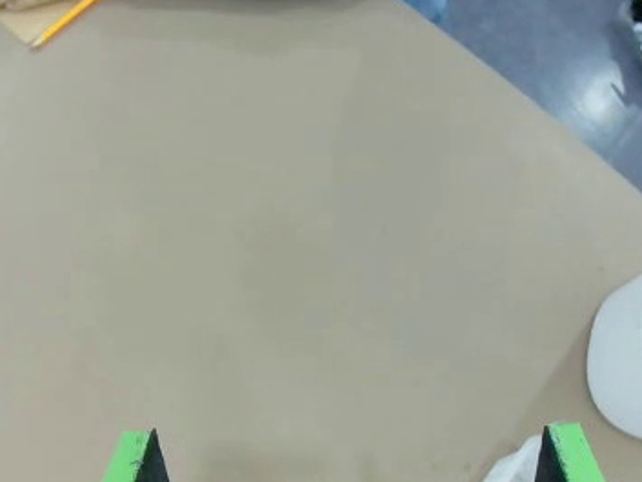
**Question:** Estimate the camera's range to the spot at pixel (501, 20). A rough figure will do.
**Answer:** 1.77 m

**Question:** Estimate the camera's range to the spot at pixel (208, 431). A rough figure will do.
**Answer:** 0.46 m

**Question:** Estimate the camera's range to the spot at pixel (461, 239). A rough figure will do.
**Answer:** 0.53 m

